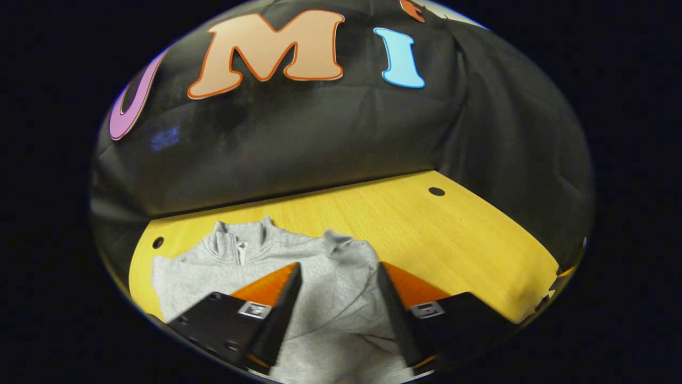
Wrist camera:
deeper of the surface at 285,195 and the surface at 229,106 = the surface at 285,195
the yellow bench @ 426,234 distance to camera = 32.4cm
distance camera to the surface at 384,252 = 29.2cm
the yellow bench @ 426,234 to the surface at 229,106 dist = 53.8cm
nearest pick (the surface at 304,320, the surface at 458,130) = the surface at 304,320
